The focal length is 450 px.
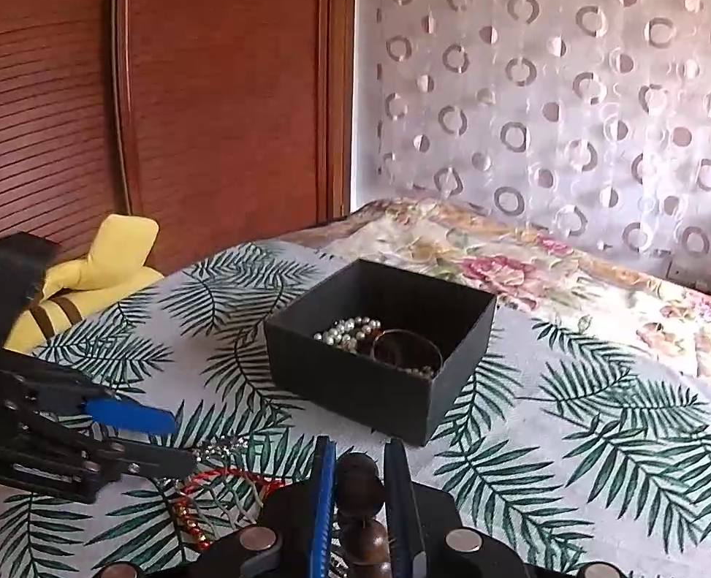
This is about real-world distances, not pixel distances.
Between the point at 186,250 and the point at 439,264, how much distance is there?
67.0cm

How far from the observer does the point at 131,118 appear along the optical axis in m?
0.857

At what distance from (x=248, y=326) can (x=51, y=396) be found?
20.9 cm

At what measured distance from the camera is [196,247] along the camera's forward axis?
113.1 cm

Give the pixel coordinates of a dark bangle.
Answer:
[408,349]

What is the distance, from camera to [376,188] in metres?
2.479

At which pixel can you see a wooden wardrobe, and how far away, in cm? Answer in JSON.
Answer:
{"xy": [33, 68], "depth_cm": 64.7}

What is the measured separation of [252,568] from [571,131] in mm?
2139

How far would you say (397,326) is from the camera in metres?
0.387

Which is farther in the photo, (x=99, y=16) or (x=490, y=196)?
(x=490, y=196)

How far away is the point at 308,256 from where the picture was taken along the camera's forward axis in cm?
54.8

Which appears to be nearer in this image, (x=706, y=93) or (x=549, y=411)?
(x=549, y=411)

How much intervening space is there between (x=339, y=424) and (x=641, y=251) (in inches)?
79.86

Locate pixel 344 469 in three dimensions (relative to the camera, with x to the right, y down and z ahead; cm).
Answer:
(-0.3, 4.6, 10.9)

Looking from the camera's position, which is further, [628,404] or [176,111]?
[176,111]

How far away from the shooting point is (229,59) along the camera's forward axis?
40.71 inches

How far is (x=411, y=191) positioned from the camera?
237.1 centimetres

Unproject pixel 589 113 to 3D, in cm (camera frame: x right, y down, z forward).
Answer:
(103.0, -81.4, 171.1)

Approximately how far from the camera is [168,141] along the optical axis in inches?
37.93

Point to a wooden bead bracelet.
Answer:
[362, 522]
